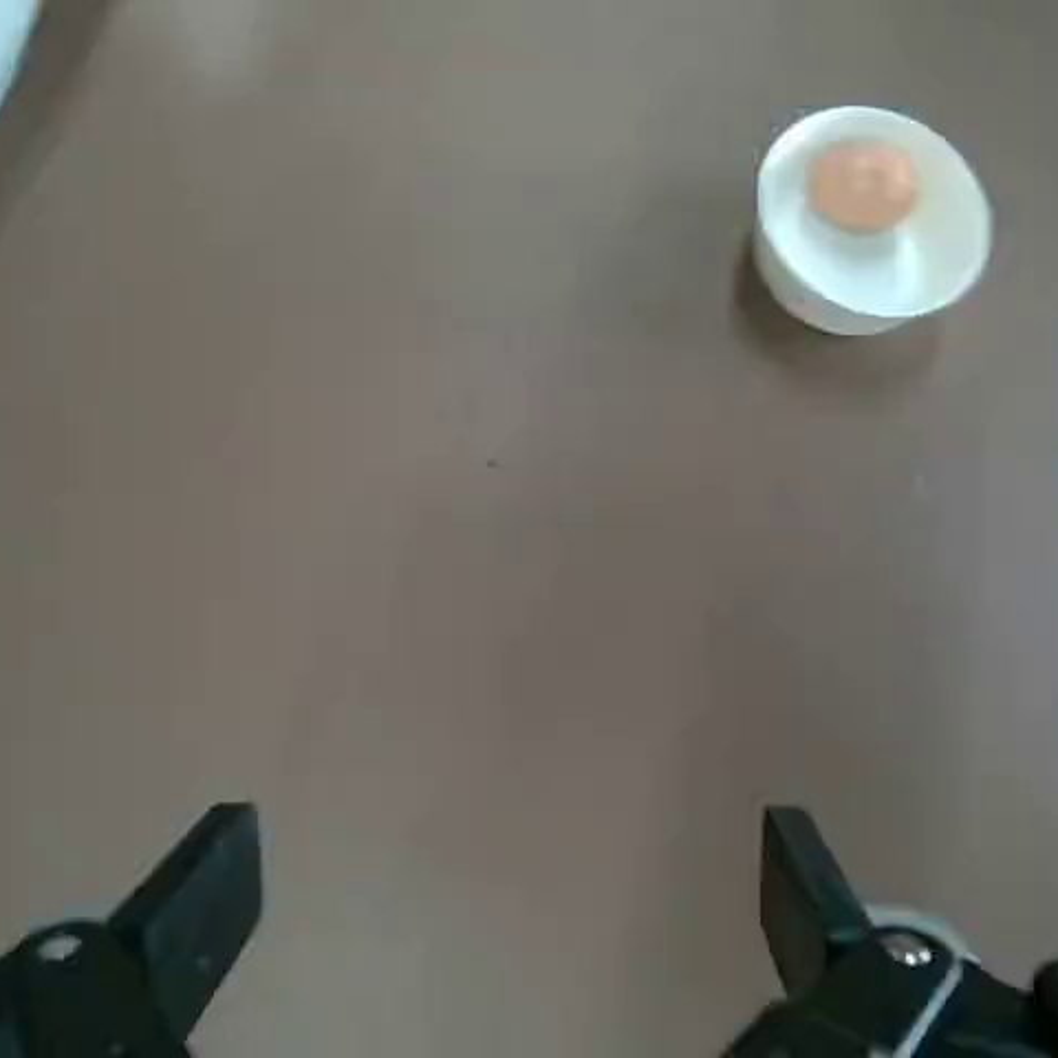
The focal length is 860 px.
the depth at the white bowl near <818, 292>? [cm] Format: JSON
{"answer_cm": 41.4}

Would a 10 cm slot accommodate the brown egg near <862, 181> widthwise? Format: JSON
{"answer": true}

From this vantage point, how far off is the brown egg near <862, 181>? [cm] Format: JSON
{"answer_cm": 43.7}

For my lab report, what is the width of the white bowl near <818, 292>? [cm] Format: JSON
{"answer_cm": 11.5}

